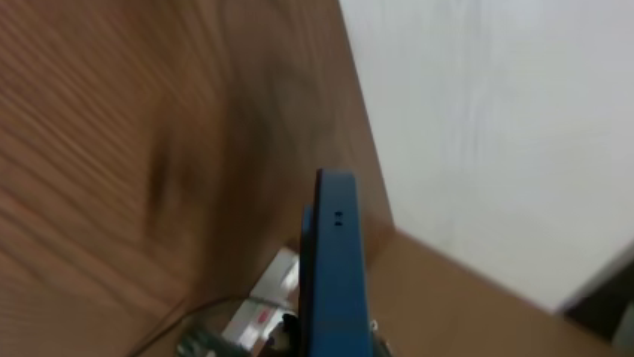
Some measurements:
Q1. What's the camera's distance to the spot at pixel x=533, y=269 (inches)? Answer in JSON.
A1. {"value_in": 30.9}

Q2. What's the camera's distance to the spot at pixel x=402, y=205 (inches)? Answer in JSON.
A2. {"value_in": 36.4}

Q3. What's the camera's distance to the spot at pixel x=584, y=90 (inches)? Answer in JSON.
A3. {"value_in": 15.1}

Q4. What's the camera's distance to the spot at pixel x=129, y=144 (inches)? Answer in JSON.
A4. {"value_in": 13.6}

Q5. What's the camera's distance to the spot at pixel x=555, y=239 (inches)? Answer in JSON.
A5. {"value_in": 25.3}

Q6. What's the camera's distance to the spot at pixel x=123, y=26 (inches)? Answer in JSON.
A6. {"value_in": 11.8}

